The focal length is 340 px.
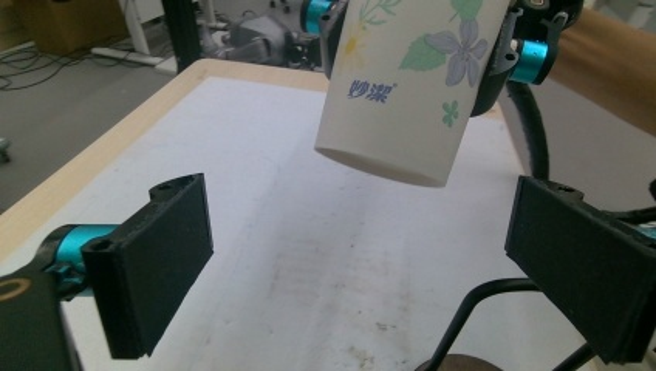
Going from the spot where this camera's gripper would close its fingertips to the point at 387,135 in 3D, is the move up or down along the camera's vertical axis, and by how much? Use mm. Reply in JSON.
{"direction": "up", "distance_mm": 24}

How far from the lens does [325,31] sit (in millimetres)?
147

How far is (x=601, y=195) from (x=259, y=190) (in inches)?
58.46

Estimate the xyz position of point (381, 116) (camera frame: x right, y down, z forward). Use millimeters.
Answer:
(19, -23, 117)

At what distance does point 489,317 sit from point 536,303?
0.050 metres

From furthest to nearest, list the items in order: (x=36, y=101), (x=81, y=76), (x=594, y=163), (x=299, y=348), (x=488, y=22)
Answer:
(x=81, y=76), (x=36, y=101), (x=594, y=163), (x=299, y=348), (x=488, y=22)

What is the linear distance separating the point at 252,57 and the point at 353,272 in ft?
6.154

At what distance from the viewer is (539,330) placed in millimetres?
277

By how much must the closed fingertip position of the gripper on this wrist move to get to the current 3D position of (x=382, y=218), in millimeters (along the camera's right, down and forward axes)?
(51, 31, 253)

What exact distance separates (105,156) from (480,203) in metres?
0.468

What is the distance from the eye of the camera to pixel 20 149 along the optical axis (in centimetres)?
133.1

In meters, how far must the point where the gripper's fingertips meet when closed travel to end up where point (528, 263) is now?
0.052

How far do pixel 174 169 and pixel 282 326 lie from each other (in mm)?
241

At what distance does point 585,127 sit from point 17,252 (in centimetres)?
219.7

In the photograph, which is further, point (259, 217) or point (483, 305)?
point (259, 217)

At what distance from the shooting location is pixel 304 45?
1984mm

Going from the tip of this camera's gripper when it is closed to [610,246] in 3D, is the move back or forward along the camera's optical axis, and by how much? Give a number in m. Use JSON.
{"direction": "back", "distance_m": 0.046}

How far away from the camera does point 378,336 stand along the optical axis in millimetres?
266

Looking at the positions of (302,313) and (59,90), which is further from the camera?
(59,90)

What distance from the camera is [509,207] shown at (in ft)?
1.277

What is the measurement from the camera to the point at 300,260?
12.49 inches

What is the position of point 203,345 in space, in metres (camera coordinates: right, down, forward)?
(-0.093, 0.123, 0.253)

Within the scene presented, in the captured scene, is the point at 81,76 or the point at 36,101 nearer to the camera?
the point at 36,101

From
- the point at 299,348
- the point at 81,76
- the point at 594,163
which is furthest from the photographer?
the point at 81,76

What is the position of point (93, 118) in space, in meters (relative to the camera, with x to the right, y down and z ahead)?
(-1.072, -0.303, 1.530)

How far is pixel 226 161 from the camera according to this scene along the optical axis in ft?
1.379

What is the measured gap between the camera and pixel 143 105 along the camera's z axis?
20.92 inches
